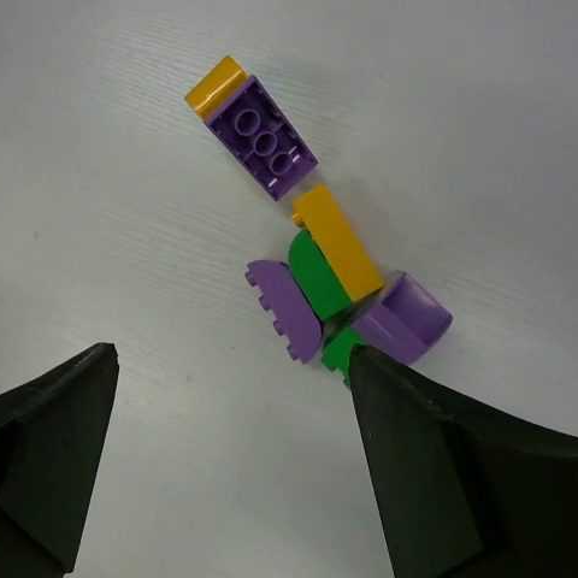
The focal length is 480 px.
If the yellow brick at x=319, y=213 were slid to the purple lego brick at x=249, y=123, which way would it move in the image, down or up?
up
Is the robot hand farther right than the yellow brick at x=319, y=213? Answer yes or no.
no
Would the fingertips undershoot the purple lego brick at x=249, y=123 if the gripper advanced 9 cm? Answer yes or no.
yes
